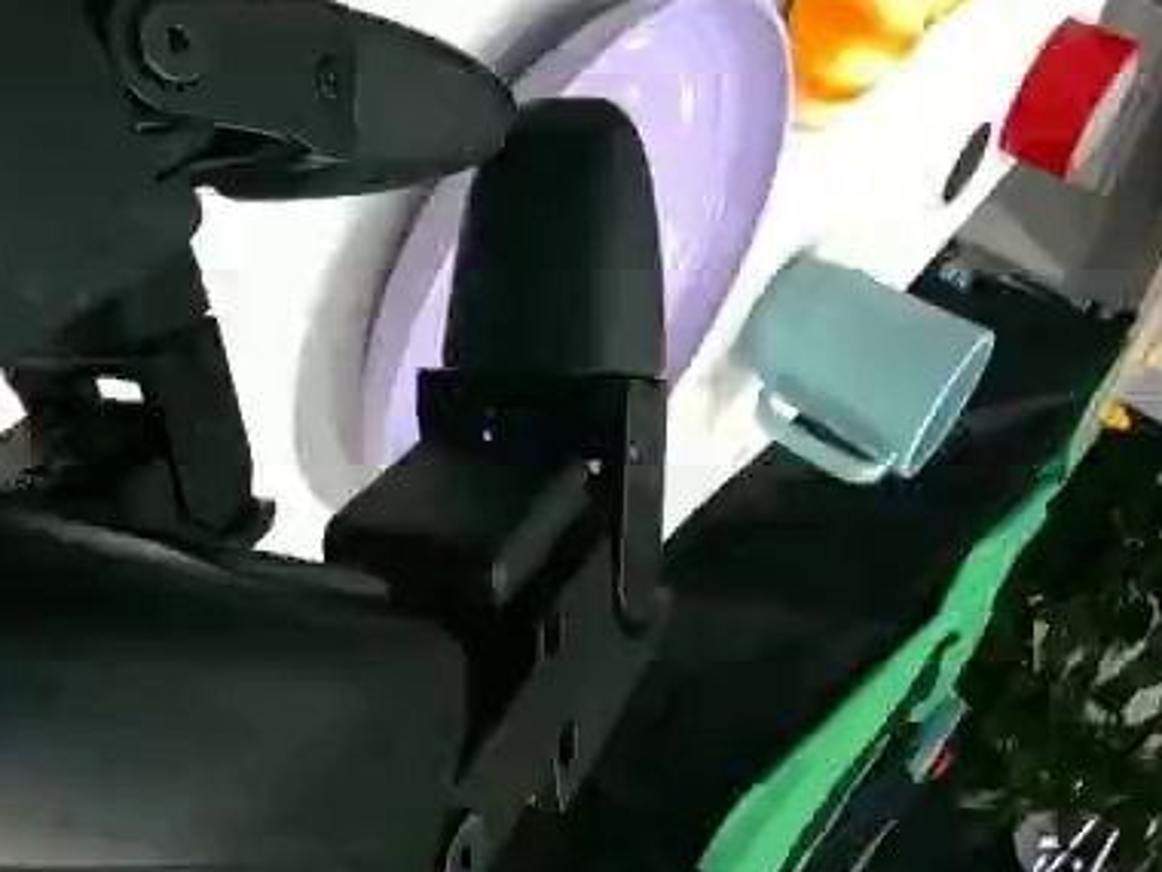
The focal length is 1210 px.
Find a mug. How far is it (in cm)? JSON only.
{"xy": [857, 371], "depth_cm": 55.8}
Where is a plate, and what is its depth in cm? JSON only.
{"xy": [683, 139], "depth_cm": 40.0}
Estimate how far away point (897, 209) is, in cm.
69.5
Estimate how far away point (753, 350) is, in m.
0.588
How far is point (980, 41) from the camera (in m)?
0.651
